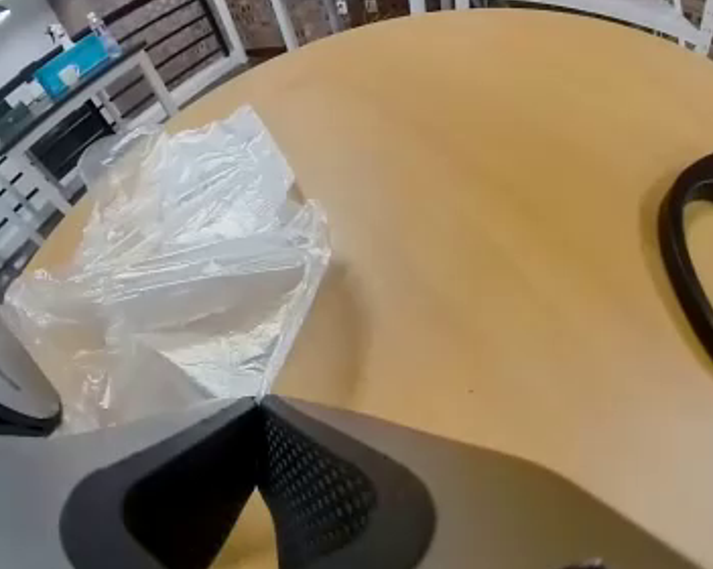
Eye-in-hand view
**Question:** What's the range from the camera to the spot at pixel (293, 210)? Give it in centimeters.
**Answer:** The camera sees the spot at pixel (293, 210) at a depth of 18.9 centimeters.

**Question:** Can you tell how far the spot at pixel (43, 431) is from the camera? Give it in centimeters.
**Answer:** The camera is separated from the spot at pixel (43, 431) by 8.9 centimeters.

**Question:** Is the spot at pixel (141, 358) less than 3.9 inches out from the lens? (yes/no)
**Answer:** no

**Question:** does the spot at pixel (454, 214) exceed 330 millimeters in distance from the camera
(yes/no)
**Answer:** no

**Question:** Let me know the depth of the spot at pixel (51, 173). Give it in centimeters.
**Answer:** In camera coordinates, the spot at pixel (51, 173) has a depth of 149.5 centimeters.

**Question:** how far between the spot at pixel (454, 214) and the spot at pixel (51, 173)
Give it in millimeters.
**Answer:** The spot at pixel (454, 214) and the spot at pixel (51, 173) sit about 2824 millimeters from each other.

